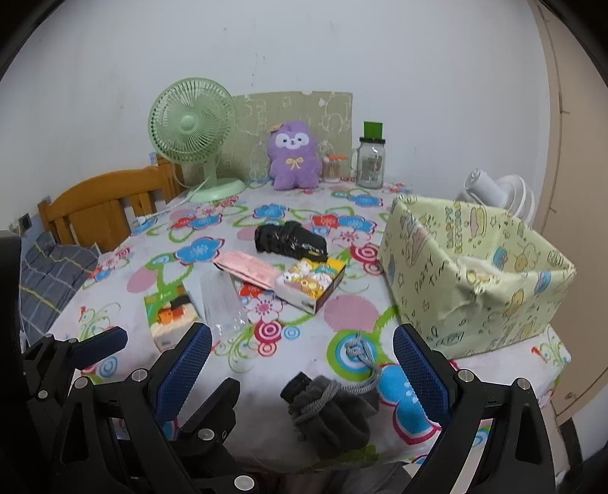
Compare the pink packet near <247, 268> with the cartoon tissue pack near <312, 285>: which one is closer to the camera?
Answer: The cartoon tissue pack
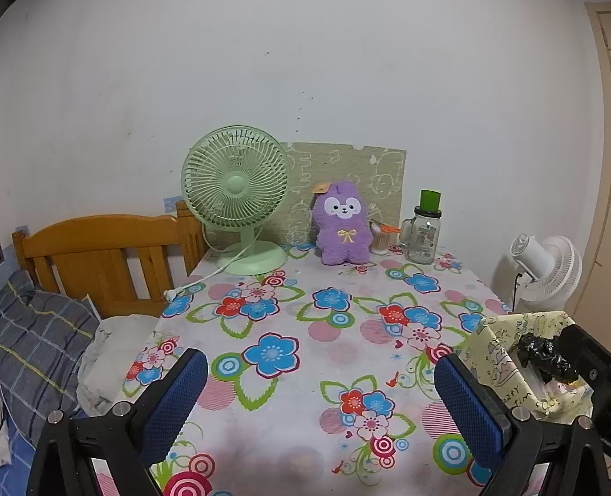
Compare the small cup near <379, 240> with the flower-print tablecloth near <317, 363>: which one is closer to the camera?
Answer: The flower-print tablecloth
